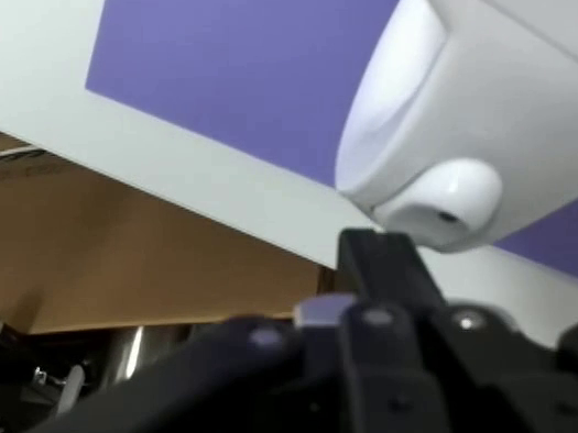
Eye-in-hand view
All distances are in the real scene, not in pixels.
* **line length point x=196, y=62 to point x=128, y=399:** 26.4 centimeters
* **point x=366, y=410 distance from lens:** 9.8 centimeters
* **point x=42, y=375 distance to camera:** 89.4 centimeters
* **point x=128, y=399 camera distance:** 10.4 centimeters
* **point x=196, y=62 depth:** 35.1 centimeters
* **line length point x=12, y=263 to point x=42, y=375:** 13.1 centimeters
